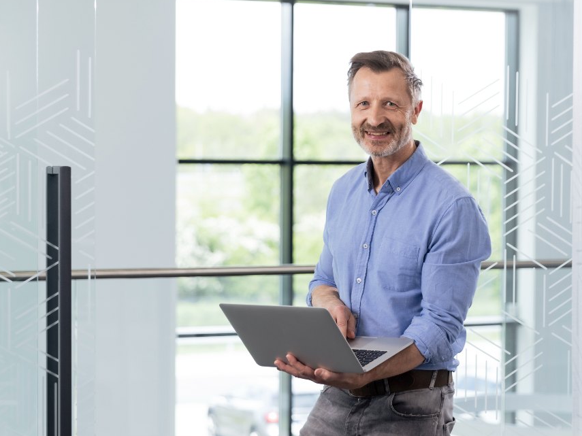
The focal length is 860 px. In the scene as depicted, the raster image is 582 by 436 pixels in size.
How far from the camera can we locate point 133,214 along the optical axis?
505 centimetres

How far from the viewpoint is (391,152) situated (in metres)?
1.74

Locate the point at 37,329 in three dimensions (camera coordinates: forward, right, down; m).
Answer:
(2.24, -0.66, 0.29)

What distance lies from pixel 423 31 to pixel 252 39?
3.61 m

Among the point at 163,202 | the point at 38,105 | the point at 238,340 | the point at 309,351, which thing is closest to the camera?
the point at 309,351

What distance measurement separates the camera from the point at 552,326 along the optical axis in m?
2.51

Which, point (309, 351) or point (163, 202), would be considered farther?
point (163, 202)

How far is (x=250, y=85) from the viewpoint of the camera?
6.09 m

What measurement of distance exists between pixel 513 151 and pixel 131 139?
3109mm

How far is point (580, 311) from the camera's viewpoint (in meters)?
2.39

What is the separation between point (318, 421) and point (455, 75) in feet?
3.72

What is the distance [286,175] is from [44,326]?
390 centimetres

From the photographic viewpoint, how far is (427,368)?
1.72 meters

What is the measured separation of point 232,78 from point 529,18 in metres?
3.81

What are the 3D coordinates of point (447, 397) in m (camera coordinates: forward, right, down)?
(1.76, 0.32, 0.37)

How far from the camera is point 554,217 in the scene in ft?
8.14

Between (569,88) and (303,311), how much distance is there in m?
1.35

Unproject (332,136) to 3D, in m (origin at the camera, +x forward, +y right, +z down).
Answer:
(6.88, 0.33, -0.66)

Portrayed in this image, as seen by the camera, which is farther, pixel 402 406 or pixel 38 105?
pixel 38 105

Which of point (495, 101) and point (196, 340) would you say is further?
point (196, 340)

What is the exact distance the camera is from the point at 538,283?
2.50 meters

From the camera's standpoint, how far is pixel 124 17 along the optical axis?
203 inches

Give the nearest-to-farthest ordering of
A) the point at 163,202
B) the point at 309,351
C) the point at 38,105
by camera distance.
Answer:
the point at 309,351 < the point at 38,105 < the point at 163,202
